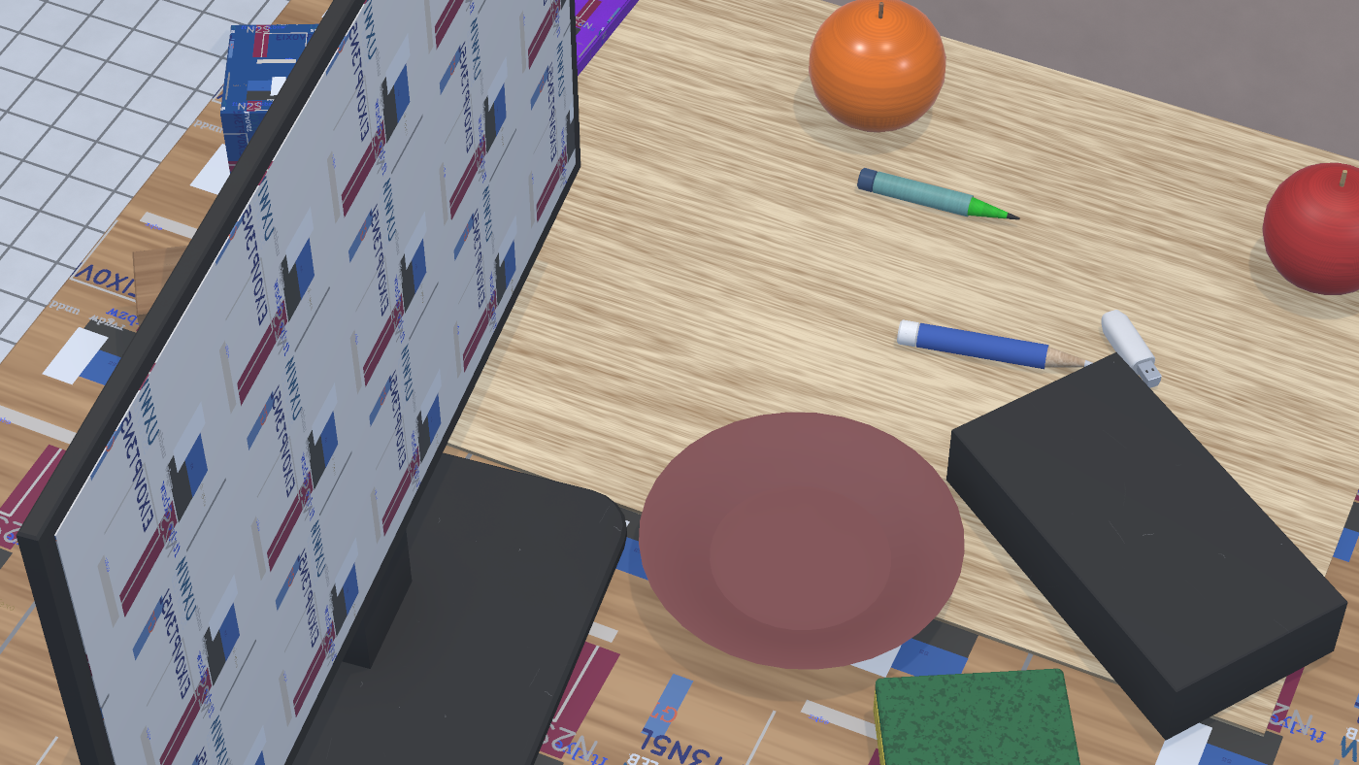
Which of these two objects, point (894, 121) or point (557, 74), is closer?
point (557, 74)

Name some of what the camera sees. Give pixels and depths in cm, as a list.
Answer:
- marker (984, 346): 151.9 cm

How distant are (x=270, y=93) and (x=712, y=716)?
36.8 cm

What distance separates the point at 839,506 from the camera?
145.8 cm

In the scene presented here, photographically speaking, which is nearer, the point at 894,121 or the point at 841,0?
the point at 894,121

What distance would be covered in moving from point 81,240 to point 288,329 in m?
1.612

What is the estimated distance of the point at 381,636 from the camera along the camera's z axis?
1394 mm

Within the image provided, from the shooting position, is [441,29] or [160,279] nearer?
[441,29]

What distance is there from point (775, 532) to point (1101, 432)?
169mm

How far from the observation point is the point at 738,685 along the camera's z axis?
4.577ft

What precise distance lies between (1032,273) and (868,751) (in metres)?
0.322

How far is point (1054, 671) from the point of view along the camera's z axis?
1370 millimetres

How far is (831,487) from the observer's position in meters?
1.465

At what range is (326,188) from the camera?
1139 mm

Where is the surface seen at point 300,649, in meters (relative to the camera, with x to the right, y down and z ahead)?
(-0.162, 0.114, 1.244)

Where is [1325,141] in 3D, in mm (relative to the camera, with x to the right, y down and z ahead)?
(441, -165, 1987)

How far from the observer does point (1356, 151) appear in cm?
198.3

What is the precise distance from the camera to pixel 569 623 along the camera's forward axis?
1407 mm
